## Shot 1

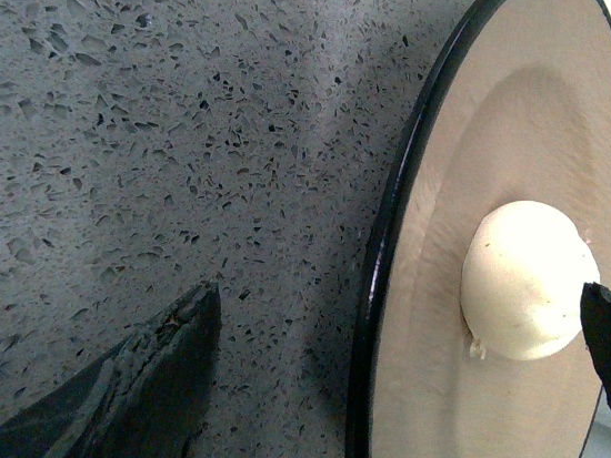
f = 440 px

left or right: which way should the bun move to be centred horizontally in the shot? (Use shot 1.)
left
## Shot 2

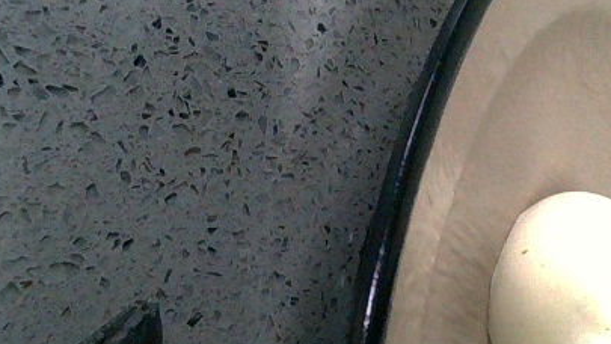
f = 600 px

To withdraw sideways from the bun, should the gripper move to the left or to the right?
left
